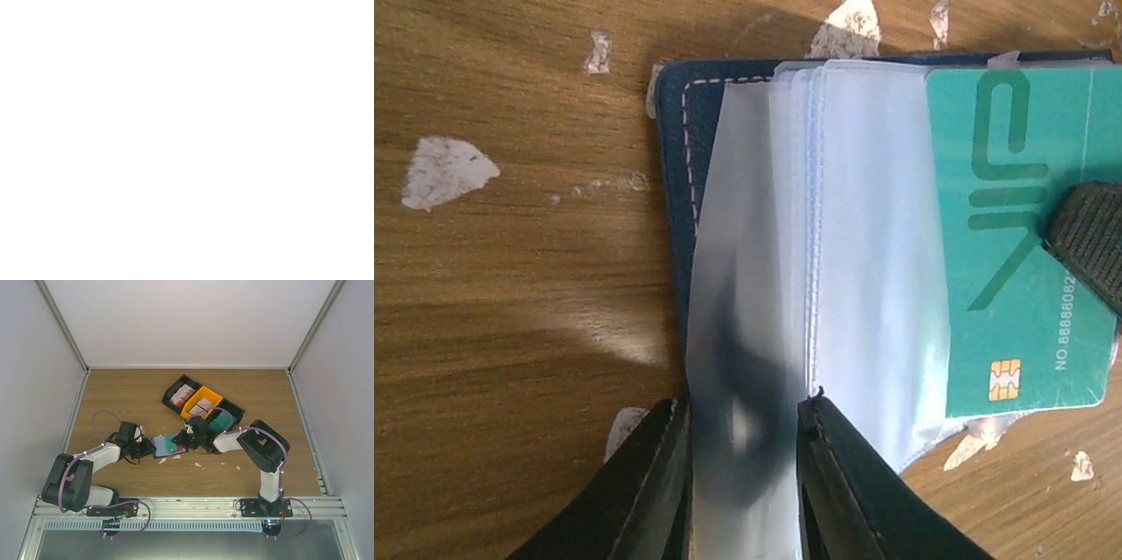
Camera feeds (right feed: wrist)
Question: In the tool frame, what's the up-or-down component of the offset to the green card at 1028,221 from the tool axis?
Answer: Up 23 mm.

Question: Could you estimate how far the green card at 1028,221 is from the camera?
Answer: Approx. 122 mm.

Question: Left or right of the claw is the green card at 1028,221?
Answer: Right.

